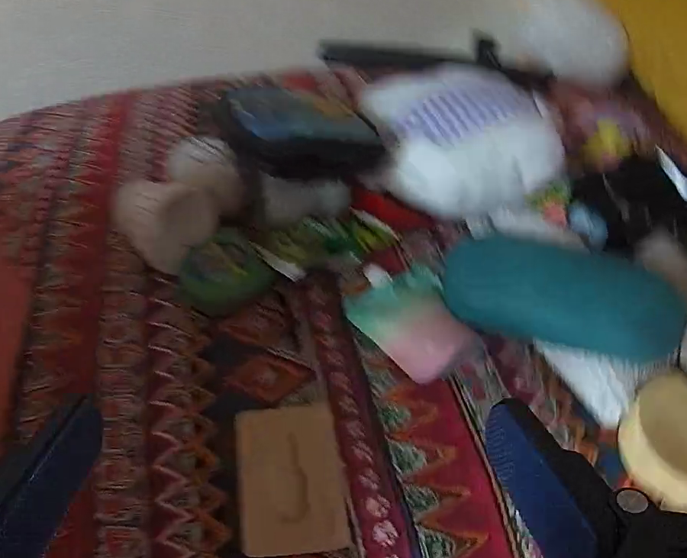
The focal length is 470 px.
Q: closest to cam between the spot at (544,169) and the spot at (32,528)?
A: The spot at (32,528).
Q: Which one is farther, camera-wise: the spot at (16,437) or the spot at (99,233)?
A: The spot at (99,233).
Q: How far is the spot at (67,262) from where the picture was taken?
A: Around 11 in.
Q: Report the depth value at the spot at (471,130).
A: Around 12 in.
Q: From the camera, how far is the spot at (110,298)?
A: Around 11 in.
